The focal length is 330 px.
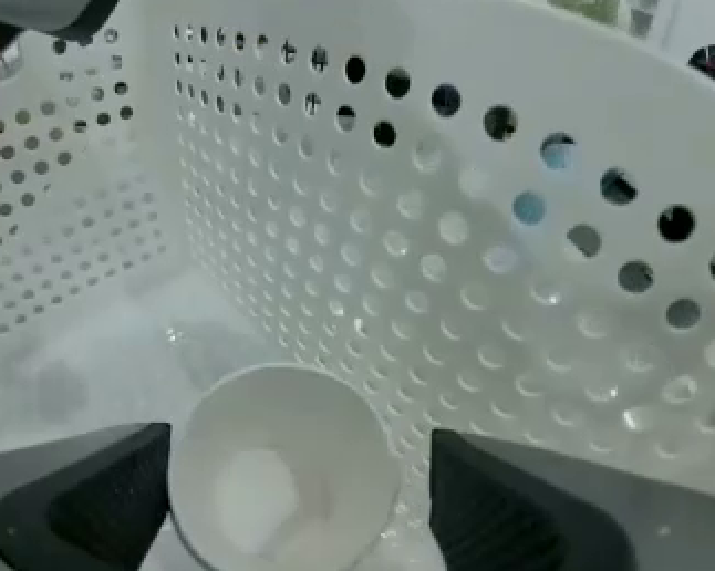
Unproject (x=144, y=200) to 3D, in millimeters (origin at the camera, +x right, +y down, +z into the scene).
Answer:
(-150, -61, 203)

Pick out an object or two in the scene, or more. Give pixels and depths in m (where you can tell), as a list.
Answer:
- white cup (266, 507)
- basket wall (477, 264): 0.100 m

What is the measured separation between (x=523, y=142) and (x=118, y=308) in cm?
27.0

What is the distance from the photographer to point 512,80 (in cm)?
7.2

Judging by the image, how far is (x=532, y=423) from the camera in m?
0.110

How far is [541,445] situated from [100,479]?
0.433 ft

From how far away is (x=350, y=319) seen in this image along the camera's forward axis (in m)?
0.149

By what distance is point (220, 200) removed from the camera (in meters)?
0.180

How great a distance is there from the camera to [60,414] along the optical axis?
159 mm

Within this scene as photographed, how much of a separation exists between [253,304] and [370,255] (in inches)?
4.45

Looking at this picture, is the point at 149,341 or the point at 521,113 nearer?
the point at 521,113

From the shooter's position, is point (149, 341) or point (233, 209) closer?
point (233, 209)

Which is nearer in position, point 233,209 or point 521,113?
point 521,113

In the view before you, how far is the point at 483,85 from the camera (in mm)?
76

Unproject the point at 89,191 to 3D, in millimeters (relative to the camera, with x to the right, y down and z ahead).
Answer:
(-171, -61, 168)

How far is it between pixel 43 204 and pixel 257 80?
0.518 ft

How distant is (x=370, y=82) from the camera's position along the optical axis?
0.307 feet

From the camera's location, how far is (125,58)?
14.1 centimetres
